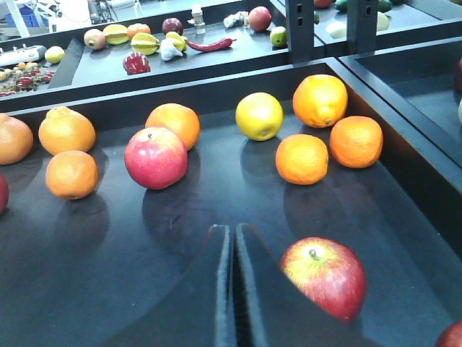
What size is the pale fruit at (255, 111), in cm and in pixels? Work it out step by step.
Real span ≈ 8.5 cm
Edge pixels: (242, 98), (276, 133)
Span in pixels = sqrt((276 - 242)^2 + (133 - 98)^2) = 49 px
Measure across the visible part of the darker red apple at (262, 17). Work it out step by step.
Real span ≈ 8.1 cm
Edge pixels: (248, 22), (271, 15)
Span in pixels = sqrt((271 - 248)^2 + (22 - 15)^2) = 24 px
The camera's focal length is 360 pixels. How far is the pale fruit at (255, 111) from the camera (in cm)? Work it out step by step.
Depth = focal length * real span / span in pixels = 360 * 8.5 / 49 = 62.4 cm
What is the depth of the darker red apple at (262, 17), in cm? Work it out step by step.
Depth = focal length * real span / span in pixels = 360 * 8.1 / 24 = 121.5 cm
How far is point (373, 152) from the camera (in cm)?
50.1
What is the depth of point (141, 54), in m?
1.02
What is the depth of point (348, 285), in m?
0.29
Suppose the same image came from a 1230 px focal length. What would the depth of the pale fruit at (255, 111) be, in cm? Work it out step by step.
Depth = focal length * real span / span in pixels = 1230 * 8.5 / 49 = 213.4 cm
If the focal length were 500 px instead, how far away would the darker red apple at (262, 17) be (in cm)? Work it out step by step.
Depth = focal length * real span / span in pixels = 500 * 8.1 / 24 = 168.8 cm
